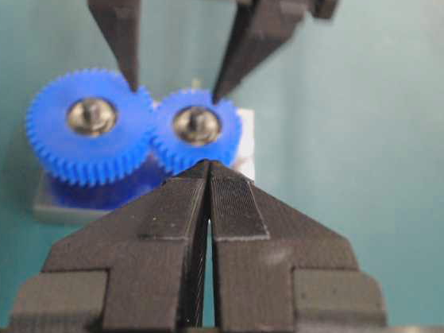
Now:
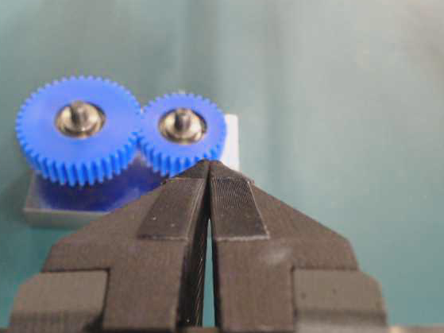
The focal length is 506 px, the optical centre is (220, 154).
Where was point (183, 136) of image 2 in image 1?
[197, 136]
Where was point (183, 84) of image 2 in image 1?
[199, 80]
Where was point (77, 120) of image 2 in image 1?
[89, 118]
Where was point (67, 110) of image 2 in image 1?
[79, 106]
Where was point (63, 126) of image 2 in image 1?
[75, 124]
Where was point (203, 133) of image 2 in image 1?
[218, 132]
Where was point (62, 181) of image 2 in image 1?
[72, 180]
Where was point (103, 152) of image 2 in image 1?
[115, 152]
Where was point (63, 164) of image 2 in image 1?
[73, 163]
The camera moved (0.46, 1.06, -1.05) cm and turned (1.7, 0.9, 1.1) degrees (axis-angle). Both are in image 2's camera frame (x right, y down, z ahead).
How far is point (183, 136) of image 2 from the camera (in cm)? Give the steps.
In image 1: (197, 136)
Lens distortion: small
Without the rotation = (197, 136) rotated by (-1.7, -0.9, -1.1) degrees = (189, 152)
Shift in y = 152 - 136 = 16 px
Pixels from centre = 152 - 154 = -2 px
Depth = (focal length * move down - pixels from centre * move ahead) / shift = (506 * 1.06 - (-2) * (-1.05)) / 16 = (536.36 - 2.1) / 16 = 534.26 / 16 = 33.4 cm
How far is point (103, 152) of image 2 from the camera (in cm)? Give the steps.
In image 1: (115, 152)
Lens distortion: small
Without the rotation = (115, 152) rotated by (-1.7, -0.9, -1.1) degrees = (107, 169)
Shift in y = 169 - 152 = 17 px
Pixels from centre = 169 - 154 = 15 px
Depth = (focal length * move down - pixels from centre * move ahead) / shift = (506 * 1.06 - 15 * (-1.05)) / 17 = (536.36 - (-15.75)) / 17 = 552.11 / 17 = 32.5 cm
